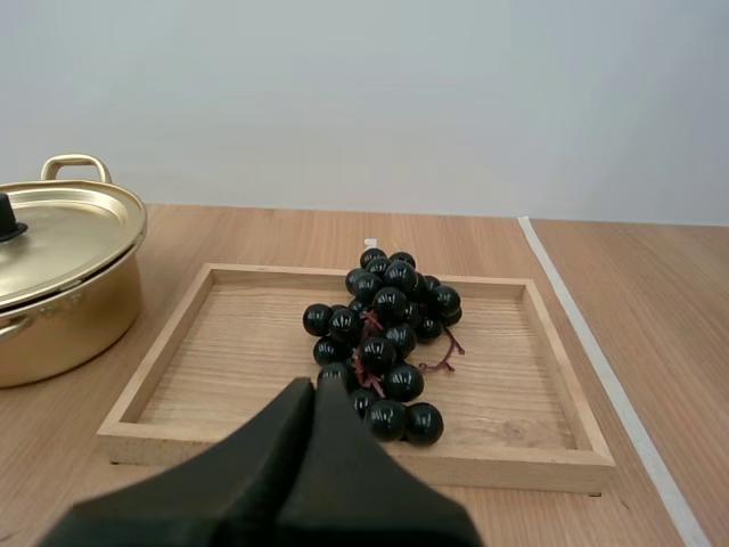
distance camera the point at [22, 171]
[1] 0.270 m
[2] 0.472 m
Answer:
2
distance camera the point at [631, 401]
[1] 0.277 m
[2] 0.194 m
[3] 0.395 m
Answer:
1
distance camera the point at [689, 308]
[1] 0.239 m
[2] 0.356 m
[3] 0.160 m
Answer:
2
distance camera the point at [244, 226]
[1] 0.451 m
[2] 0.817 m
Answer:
1
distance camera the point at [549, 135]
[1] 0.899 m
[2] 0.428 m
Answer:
2
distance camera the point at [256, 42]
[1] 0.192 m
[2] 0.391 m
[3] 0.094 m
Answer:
2
